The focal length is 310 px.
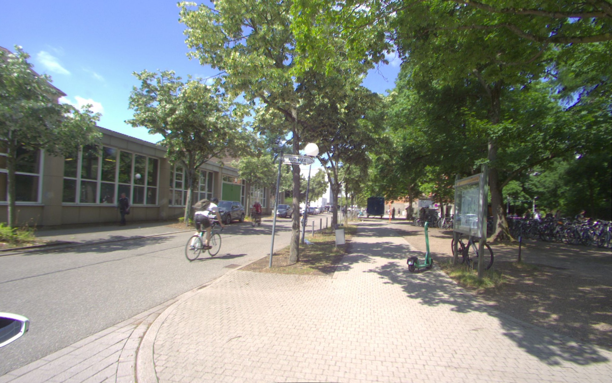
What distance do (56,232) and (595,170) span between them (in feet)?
121

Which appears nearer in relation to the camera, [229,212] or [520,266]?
[520,266]

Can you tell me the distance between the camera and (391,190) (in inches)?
1797

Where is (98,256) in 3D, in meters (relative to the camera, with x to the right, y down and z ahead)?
(-5.64, 1.54, 8.51)

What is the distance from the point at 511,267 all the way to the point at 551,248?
6929 mm

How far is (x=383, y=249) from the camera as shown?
37.9 feet

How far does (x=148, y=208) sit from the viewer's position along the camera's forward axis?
20.0 m

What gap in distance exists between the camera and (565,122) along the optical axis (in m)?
10.2

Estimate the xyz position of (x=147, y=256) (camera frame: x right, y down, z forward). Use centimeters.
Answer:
(-446, 160, 876)

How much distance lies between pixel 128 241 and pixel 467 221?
1156 cm

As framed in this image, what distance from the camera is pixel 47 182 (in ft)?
44.6

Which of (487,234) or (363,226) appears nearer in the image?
(487,234)

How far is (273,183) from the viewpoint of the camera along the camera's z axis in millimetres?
36356

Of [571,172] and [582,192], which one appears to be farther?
[582,192]

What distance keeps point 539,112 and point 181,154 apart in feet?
48.6

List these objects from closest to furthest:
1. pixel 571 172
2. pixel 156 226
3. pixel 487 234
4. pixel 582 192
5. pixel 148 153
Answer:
1. pixel 487 234
2. pixel 156 226
3. pixel 148 153
4. pixel 571 172
5. pixel 582 192

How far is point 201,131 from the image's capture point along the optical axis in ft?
53.8

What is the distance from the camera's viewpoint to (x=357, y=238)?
15435 mm

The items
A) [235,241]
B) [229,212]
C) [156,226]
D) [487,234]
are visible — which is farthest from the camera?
[229,212]

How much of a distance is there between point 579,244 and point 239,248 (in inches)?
620

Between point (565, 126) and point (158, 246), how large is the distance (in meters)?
14.0

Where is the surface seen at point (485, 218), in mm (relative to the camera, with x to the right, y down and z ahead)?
(3452, 384, 6028)

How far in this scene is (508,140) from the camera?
11493 millimetres
